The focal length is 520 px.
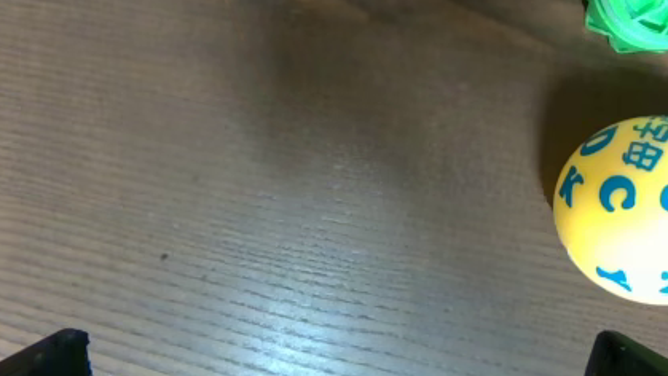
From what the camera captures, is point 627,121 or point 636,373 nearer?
point 636,373

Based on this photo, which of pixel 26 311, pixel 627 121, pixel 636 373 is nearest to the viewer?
pixel 636 373

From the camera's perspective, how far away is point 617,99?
21.6 centimetres

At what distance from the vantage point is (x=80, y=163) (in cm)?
23.1

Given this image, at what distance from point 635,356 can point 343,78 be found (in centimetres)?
16.2

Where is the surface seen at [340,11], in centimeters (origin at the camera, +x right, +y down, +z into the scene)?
(0.3, -7.6, 22.0)

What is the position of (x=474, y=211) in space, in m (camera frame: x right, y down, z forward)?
(0.060, 0.010, 0.222)

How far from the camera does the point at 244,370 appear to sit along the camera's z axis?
232 mm

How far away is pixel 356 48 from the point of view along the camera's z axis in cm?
22.1

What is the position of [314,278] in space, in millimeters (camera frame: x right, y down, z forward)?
(-8, 39, 228)

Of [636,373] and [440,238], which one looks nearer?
[636,373]

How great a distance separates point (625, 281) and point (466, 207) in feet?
0.225

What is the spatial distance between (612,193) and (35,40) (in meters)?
0.242

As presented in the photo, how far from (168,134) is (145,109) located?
0.050 feet

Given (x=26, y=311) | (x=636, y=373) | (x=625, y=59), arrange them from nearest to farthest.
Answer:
(x=636, y=373)
(x=625, y=59)
(x=26, y=311)

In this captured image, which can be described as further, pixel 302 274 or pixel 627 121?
pixel 302 274

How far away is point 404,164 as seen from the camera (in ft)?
0.731

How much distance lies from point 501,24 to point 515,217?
3.23 inches

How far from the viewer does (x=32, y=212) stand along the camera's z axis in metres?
0.234

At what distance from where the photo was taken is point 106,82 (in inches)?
8.98

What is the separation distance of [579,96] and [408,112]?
0.072 m

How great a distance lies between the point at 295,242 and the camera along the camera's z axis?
0.228 m

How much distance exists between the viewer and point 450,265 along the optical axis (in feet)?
0.736
